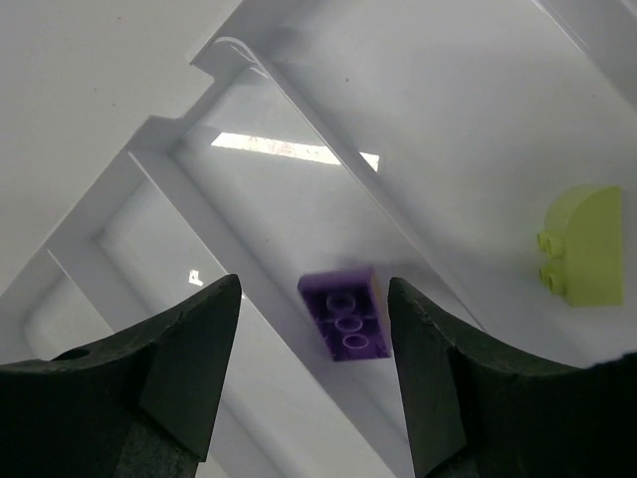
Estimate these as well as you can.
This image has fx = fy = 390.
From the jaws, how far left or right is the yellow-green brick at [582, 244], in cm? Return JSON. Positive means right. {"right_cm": 10.6}
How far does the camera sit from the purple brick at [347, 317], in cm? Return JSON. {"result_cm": 18.1}
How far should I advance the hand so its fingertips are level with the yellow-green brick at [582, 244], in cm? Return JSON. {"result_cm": 1.4}
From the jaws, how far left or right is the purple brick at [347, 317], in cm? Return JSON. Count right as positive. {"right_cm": 1.5}
